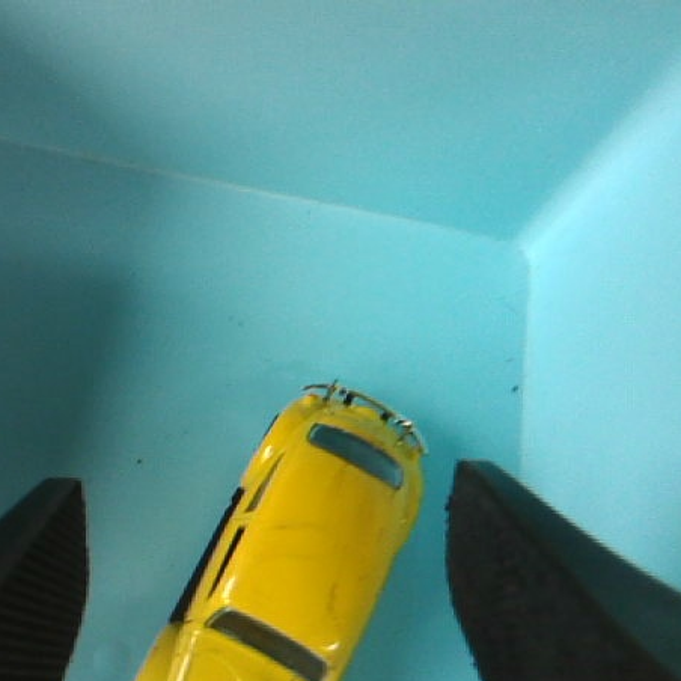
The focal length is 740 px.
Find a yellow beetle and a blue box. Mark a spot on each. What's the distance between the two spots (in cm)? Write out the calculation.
Yellow beetle: at (309, 559), depth ~ 18.5 cm
Blue box: at (152, 271), depth ~ 23.8 cm
Gap across the image ~ 9.0 cm
Depth gap = 23.8 - 18.5 = 5.3 cm
Distance = sqrt(gap across the image**2 + depth gap**2) = sqrt(9.0**2 + 5.3**2) = 10.4 cm
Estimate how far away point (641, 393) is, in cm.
18.7
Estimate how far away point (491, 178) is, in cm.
23.0
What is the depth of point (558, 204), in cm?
23.7
